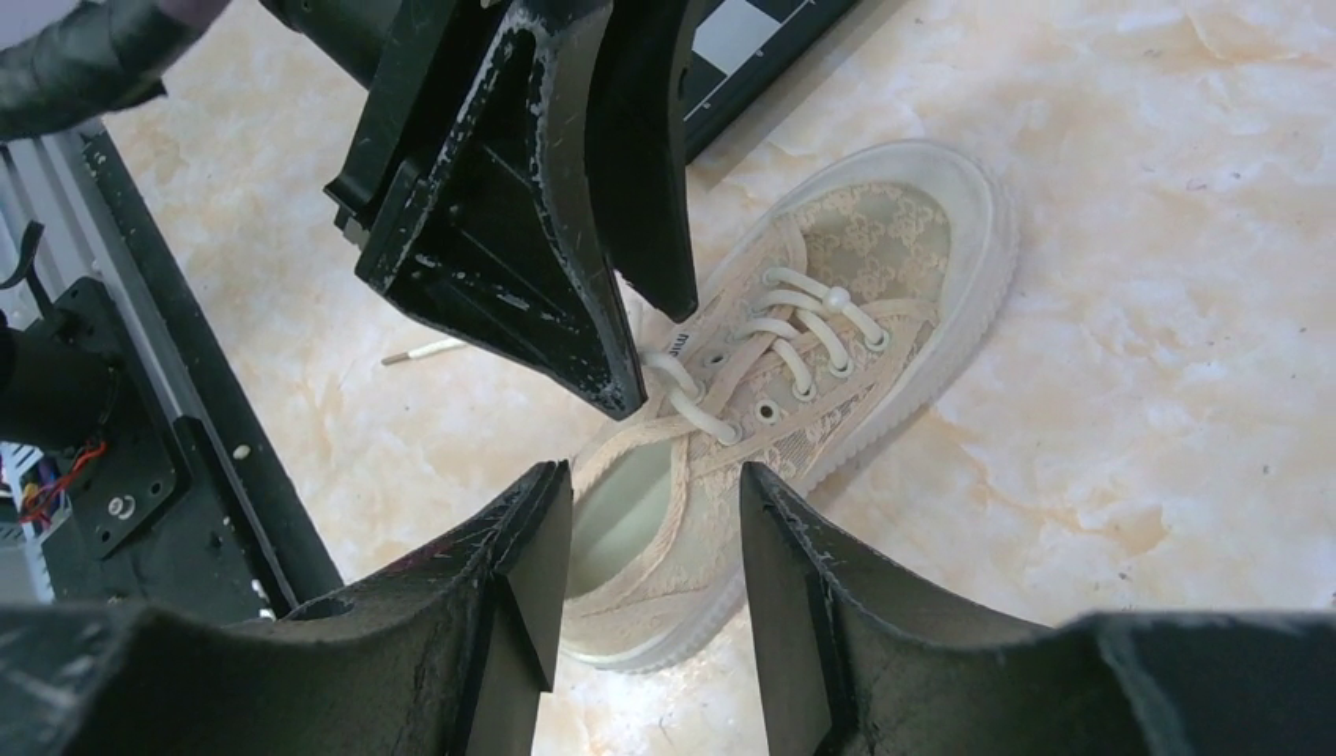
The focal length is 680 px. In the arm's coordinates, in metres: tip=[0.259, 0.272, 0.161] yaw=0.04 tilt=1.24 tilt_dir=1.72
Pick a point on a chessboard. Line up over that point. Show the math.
Chessboard: at (753, 32)
Where the gripper would land: (762, 550)
Error right in the picture ≈ 0.015 m
Error up in the picture ≈ 0.244 m
Picture right, in the arm's axes = (cos(yaw), sin(yaw)) = (cos(0.04), sin(0.04)) = (0.999, 0.040)
Picture up, in the arm's axes = (-sin(yaw), cos(yaw)) = (-0.040, 0.999)
Move = error right * picture right + error up * picture up = 0.015 * (0.999, 0.040) + 0.244 * (-0.040, 0.999) = (0.005, 0.244) m
Target = tip + move = (0.259, 0.272) + (0.005, 0.244) = (0.264, 0.516) m
Length of the move = sqrt(0.005^2 + 0.244^2) = 0.244 m
Lined up before the move (within 0.02 m)? 0.244 >= 0.02, so no
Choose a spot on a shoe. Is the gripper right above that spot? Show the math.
Shoe: at (851, 298)
Where the gripper would land: (762, 550)
Error right in the picture ≈ 0.047 m
Error up in the picture ≈ 0.089 m
Picture right, in the arm's axes = (cos(yaw), sin(yaw)) = (cos(0.04), sin(0.04)) = (0.999, 0.040)
Picture up, in the arm's axes = (-sin(yaw), cos(yaw)) = (-0.040, 0.999)
Move = error right * picture right + error up * picture up = 0.047 * (0.999, 0.040) + 0.089 * (-0.040, 0.999) = (0.043, 0.091) m
Target = tip + move = (0.259, 0.272) + (0.043, 0.091) = (0.302, 0.363) m
Length of the move = sqrt(0.043^2 + 0.091^2) = 0.101 m
Lined up (within 0.02 m)? 0.101 >= 0.02, so no
